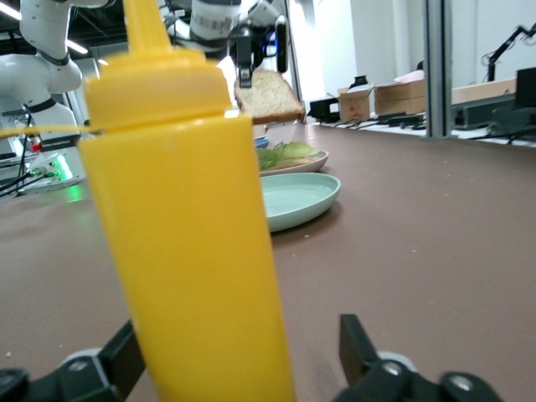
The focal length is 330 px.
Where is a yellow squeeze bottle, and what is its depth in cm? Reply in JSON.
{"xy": [172, 167], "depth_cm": 7.4}
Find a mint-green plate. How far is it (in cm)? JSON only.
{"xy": [296, 197], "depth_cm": 45.5}
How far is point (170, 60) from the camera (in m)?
0.074
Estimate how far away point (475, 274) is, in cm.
22.6
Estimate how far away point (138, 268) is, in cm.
8.3
